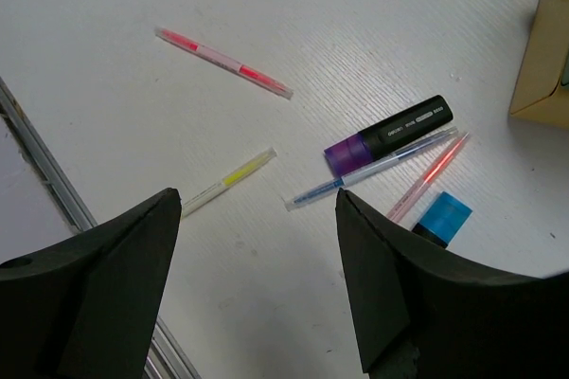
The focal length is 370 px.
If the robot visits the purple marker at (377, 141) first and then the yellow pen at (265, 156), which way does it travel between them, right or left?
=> left
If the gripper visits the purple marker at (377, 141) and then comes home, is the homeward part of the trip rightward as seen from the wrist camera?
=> no
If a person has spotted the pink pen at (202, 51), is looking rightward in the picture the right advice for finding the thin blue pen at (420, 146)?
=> yes
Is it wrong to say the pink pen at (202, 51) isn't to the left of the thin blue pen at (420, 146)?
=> yes
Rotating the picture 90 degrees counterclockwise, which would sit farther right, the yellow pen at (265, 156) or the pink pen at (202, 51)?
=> the yellow pen
